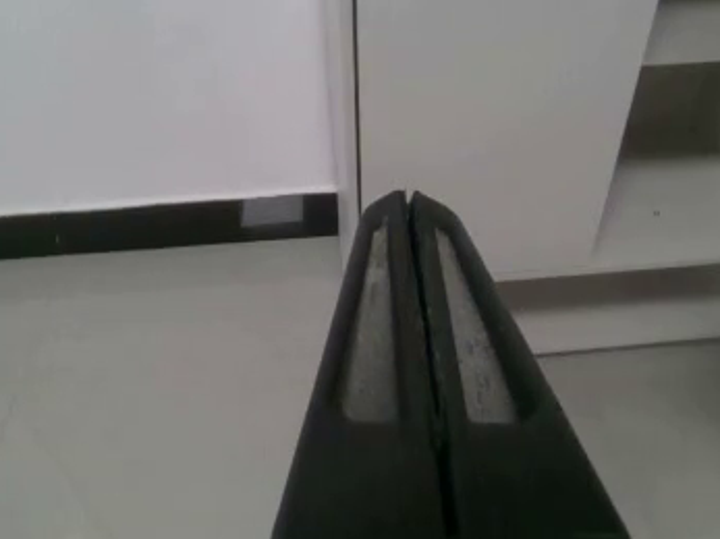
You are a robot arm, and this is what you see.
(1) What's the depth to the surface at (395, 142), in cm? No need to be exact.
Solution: 57 centimetres
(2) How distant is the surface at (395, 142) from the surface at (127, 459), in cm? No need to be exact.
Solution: 43 centimetres
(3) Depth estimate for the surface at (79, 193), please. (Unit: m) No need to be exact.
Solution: 0.86 metres
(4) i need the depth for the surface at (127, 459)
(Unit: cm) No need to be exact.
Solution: 70 centimetres
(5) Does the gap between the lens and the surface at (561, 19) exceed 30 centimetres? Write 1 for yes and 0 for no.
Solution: 1
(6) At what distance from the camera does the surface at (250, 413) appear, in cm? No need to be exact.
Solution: 74 centimetres
